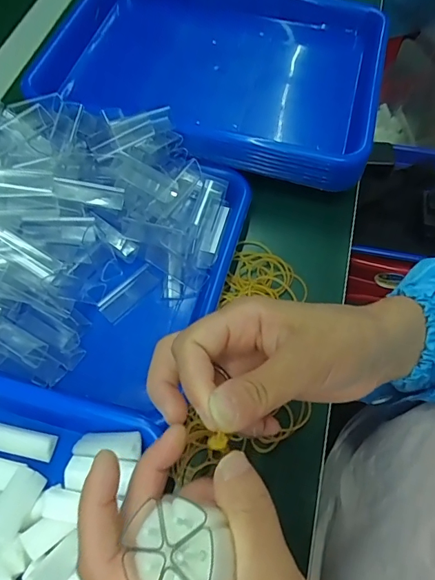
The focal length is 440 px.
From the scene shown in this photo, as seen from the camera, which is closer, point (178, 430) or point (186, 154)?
point (178, 430)

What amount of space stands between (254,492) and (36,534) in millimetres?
159

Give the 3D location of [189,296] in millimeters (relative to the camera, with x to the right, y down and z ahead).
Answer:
(-23, 5, 368)

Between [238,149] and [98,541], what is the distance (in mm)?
323

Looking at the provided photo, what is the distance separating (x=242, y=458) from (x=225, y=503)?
0.020 meters

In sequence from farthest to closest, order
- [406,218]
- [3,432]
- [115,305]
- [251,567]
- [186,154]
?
1. [406,218]
2. [186,154]
3. [115,305]
4. [3,432]
5. [251,567]

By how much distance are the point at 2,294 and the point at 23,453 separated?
4.69 inches

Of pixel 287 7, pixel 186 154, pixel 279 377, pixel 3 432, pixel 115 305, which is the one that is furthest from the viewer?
pixel 287 7

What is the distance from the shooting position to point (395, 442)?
0.297m

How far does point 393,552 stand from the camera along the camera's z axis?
24.6cm

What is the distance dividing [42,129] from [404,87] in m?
1.287

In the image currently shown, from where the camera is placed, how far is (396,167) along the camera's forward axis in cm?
76.0

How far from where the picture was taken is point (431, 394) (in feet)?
0.888

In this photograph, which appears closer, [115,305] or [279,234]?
[115,305]

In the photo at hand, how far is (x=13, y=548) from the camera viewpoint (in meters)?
0.252

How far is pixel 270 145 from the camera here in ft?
1.251

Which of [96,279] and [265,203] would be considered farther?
[265,203]

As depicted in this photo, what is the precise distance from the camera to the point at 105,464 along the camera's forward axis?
0.586ft

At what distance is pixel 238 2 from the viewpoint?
0.515m

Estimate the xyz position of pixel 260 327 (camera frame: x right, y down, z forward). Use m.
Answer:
(0.022, 0.019, 0.225)

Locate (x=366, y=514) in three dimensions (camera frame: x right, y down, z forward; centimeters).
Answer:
(10.5, 15.7, 30.0)

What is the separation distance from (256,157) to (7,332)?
0.832ft

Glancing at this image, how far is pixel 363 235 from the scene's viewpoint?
0.695m
